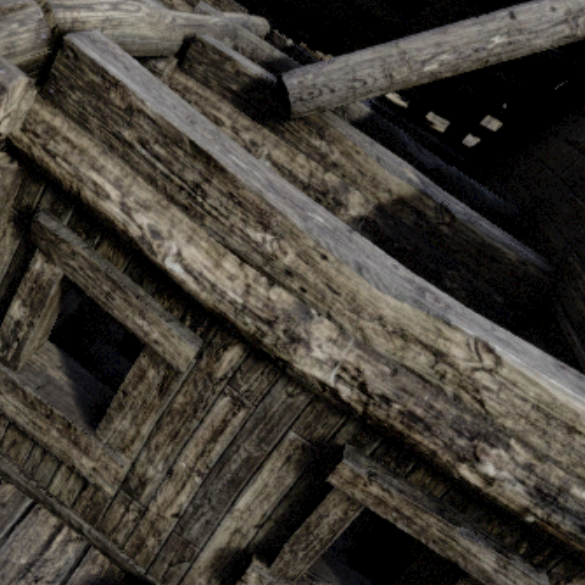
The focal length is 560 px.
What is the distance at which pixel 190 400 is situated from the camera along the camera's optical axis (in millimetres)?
3714

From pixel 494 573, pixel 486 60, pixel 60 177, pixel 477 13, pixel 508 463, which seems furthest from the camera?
pixel 477 13

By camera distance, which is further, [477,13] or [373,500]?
[477,13]

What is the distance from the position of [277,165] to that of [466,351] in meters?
2.86

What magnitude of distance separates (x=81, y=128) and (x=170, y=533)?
9.45 ft

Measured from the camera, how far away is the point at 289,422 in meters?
3.62

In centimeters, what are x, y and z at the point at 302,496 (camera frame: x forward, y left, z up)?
(380, -3, -130)

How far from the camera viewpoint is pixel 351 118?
6.76m

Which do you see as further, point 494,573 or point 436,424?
point 494,573

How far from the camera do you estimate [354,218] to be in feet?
18.0

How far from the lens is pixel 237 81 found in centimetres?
522

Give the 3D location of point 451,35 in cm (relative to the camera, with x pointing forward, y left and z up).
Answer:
(518, -140, 235)

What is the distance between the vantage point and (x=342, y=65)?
198 inches

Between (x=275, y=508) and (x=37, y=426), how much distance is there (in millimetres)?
1755

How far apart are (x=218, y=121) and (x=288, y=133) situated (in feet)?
2.29

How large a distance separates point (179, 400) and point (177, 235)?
3.90 feet

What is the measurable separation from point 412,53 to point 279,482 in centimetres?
381

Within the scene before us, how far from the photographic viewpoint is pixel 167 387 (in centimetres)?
372

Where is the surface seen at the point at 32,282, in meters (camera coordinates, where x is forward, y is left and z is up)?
(3.53, 1.74, 0.07)

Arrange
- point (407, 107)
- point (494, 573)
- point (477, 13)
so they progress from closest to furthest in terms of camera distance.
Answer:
point (494, 573) → point (477, 13) → point (407, 107)

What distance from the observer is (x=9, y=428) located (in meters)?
4.05

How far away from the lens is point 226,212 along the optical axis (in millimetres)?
3129

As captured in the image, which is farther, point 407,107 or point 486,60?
point 407,107
